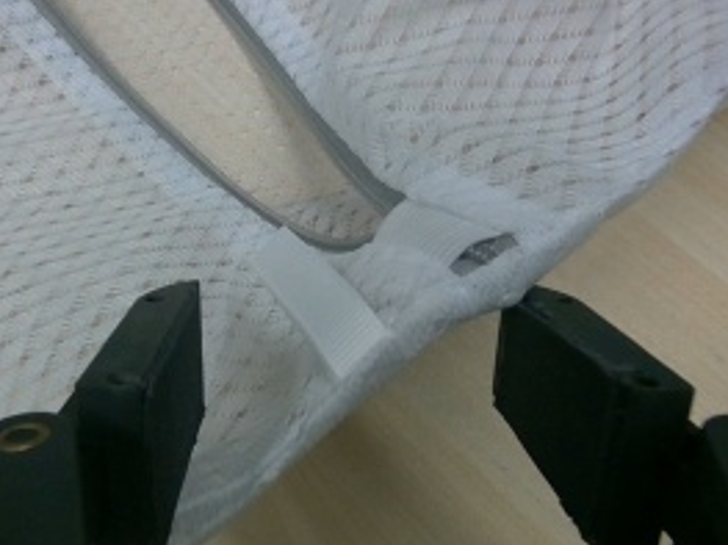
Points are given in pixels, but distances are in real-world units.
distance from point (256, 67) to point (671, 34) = 10.9 cm
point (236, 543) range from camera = 13.5 cm
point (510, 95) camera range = 16.4 cm
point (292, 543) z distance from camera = 13.6 cm
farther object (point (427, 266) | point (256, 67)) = Point (256, 67)
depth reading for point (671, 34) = 16.3 cm
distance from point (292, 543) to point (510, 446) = 5.7 cm
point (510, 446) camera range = 14.8 cm
